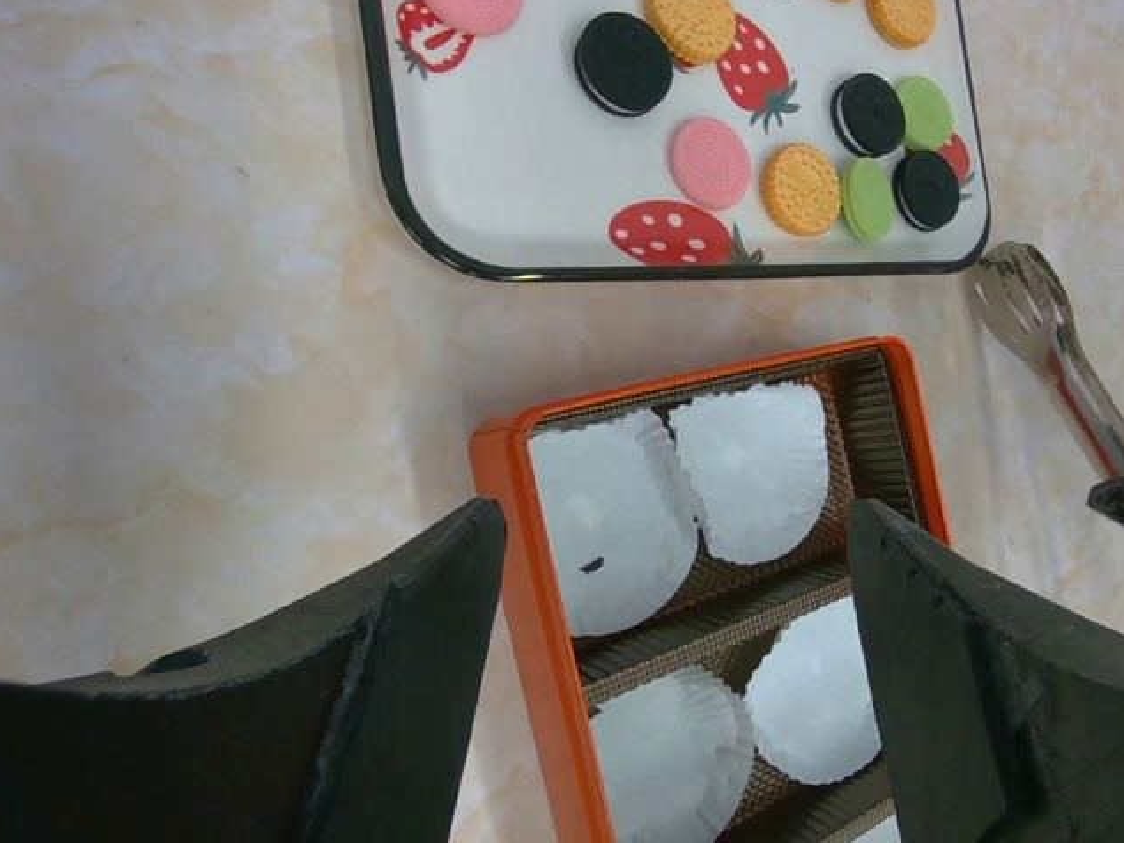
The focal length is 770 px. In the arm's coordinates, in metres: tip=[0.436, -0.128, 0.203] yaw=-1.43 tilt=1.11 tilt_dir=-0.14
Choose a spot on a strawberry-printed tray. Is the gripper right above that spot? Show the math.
Strawberry-printed tray: at (526, 177)
Spot straight below the gripper: (450, 530)
Gap right in the picture ≈ 0.021 m
Gap up in the picture ≈ 0.150 m
Picture right, in the arm's axes = (cos(yaw), sin(yaw)) = (cos(-1.43), sin(-1.43)) = (0.140, -0.990)
Picture up, in the arm's axes = (-sin(yaw), cos(yaw)) = (0.990, 0.140)
Move = gap right · picture right + gap up · picture up = 0.021 · (0.140, -0.990) + 0.150 · (0.990, 0.140) = (0.151, 0.000) m
Goal = tip + move = (0.436, -0.128) + (0.151, 0.000) = (0.587, -0.128) m
Length of the move = √(0.151² + 0.000²) = 0.151 m
Lined up (within 0.02 m)? 0.151 ≥ 0.02, so no
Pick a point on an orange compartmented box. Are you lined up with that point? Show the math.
Orange compartmented box: at (708, 631)
Spot straight below the gripper: (450, 530)
Gap right in the picture ≈ 0.098 m
Gap up in the picture ≈ -0.040 m
Picture right, in the arm's axes = (cos(yaw), sin(yaw)) = (cos(-1.43), sin(-1.43)) = (0.140, -0.990)
Picture up, in the arm's axes = (-sin(yaw), cos(yaw)) = (0.990, 0.140)
Move = gap right · picture right + gap up · picture up = 0.098 · (0.140, -0.990) + (-0.040) · (0.990, 0.140) = (-0.026, -0.103) m
Goal = tip + move = (0.436, -0.128) + (-0.026, -0.103) = (0.410, -0.231) m
Length of the move = √((-0.026)² + (-0.103)²) = 0.106 m
Lined up (within 0.02 m)? 0.106 ≥ 0.02, so no
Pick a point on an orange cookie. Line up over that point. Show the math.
Orange cookie: at (802, 195)
Spot straight below the gripper: (450, 530)
Gap right in the picture ≈ 0.165 m
Gap up in the picture ≈ 0.174 m
Picture right, in the arm's axes = (cos(yaw), sin(yaw)) = (cos(-1.43), sin(-1.43)) = (0.140, -0.990)
Picture up, in the arm's axes = (-sin(yaw), cos(yaw)) = (0.990, 0.140)
Move = gap right · picture right + gap up · picture up = 0.165 · (0.140, -0.990) + 0.174 · (0.990, 0.140) = (0.195, -0.139) m
Goal = tip + move = (0.436, -0.128) + (0.195, -0.139) = (0.631, -0.267) m
Length of the move = √(0.195² + (-0.139)²) = 0.239 m
Lined up to begin with (within 0.02 m)? 0.239 ≥ 0.02, so no
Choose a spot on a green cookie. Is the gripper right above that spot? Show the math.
Green cookie: at (866, 179)
Spot straight below the gripper: (450, 530)
Gap right in the picture ≈ 0.207 m
Gap up in the picture ≈ 0.192 m
Picture right, in the arm's axes = (cos(yaw), sin(yaw)) = (cos(-1.43), sin(-1.43)) = (0.140, -0.990)
Picture up, in the arm's axes = (-sin(yaw), cos(yaw)) = (0.990, 0.140)
Move = gap right · picture right + gap up · picture up = 0.207 · (0.140, -0.990) + 0.192 · (0.990, 0.140) = (0.219, -0.178) m
Goal = tip + move = (0.436, -0.128) + (0.219, -0.178) = (0.655, -0.306) m
Length of the move = √(0.219² + (-0.178)²) = 0.282 m
Lined up (within 0.02 m)? 0.282 ≥ 0.02, so no
